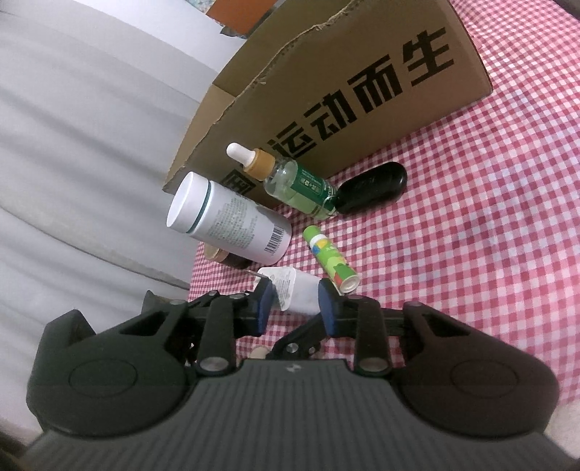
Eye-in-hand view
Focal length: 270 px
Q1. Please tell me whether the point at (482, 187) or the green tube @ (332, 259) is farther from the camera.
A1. green tube @ (332, 259)

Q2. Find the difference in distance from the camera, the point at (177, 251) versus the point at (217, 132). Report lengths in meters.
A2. 1.051

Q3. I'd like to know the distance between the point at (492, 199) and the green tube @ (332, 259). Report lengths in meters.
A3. 0.112

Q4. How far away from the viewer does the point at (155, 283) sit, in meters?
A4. 1.094

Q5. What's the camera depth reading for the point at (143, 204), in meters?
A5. 1.176

